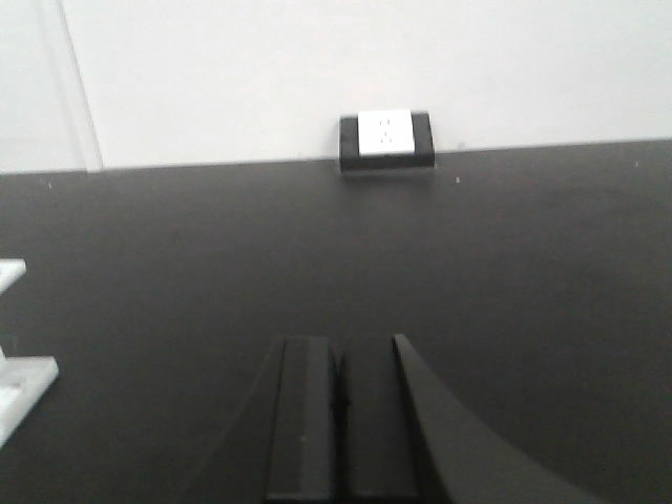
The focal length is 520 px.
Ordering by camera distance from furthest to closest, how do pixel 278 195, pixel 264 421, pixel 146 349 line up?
pixel 278 195, pixel 146 349, pixel 264 421

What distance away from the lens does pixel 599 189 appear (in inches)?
26.84

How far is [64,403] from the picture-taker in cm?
38.4

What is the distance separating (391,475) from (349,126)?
0.808 metres

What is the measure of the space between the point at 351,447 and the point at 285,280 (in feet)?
1.461

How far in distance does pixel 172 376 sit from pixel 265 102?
576mm

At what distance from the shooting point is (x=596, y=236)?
56.3cm

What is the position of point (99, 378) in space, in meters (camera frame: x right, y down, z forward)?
(-0.184, 0.110, 0.406)

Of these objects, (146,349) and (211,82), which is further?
(211,82)

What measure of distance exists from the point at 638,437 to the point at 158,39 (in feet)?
2.703

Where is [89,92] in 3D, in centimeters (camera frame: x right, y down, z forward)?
(-41.3, -24.0, 87.7)

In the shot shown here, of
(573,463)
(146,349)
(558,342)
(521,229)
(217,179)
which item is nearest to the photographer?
(573,463)

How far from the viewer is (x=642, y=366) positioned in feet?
1.227

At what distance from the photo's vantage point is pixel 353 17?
2.657 feet

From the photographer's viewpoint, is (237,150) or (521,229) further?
(237,150)

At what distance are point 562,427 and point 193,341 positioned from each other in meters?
0.286

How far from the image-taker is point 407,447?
0.270 ft

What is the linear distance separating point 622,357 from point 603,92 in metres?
0.599

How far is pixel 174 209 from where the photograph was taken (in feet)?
2.382

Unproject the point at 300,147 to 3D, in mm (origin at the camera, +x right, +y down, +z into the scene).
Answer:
(-62, -154, 903)

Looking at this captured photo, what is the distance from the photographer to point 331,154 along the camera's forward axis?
0.906 m

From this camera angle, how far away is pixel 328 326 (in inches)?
17.59

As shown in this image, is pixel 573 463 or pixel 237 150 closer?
pixel 573 463
